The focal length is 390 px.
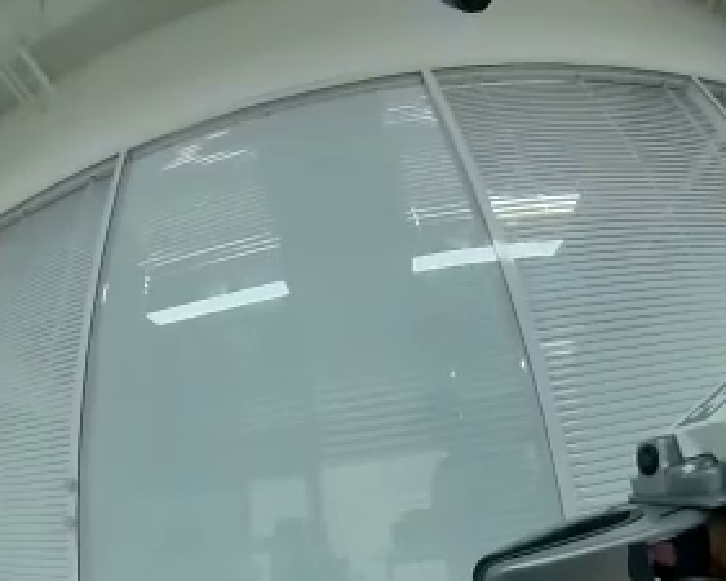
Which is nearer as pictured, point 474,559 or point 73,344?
point 474,559

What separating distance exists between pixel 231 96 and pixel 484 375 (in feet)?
4.36

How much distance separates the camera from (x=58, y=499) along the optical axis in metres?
0.71

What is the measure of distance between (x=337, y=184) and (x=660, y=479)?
41.43 inches

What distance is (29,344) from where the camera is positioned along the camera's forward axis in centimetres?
99.3

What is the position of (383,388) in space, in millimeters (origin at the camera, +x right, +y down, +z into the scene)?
(44, 198, 782)

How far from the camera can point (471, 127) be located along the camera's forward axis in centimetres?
121.2

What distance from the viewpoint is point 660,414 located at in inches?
27.49

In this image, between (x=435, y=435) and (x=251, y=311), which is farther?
(x=251, y=311)

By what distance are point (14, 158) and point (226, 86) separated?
1.22 meters

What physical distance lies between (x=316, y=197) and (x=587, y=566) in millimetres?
1067

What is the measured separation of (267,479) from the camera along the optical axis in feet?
2.30

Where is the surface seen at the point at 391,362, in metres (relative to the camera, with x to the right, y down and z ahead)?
(0.061, 0.149, 0.812)

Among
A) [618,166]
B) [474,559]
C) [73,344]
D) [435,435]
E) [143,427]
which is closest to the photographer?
[474,559]

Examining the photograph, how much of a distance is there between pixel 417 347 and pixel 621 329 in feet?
1.55

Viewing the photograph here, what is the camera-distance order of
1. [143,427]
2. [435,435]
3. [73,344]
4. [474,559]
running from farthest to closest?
[73,344]
[143,427]
[435,435]
[474,559]

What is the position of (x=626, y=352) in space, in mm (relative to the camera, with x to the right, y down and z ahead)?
(584, 104, 781)

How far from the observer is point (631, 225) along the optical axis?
3.192 feet

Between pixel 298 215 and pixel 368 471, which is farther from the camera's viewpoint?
pixel 298 215

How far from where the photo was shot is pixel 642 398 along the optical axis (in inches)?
28.39

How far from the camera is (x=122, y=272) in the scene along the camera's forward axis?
42.00 inches

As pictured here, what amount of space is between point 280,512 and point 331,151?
3.294 feet

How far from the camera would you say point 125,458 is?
0.76m
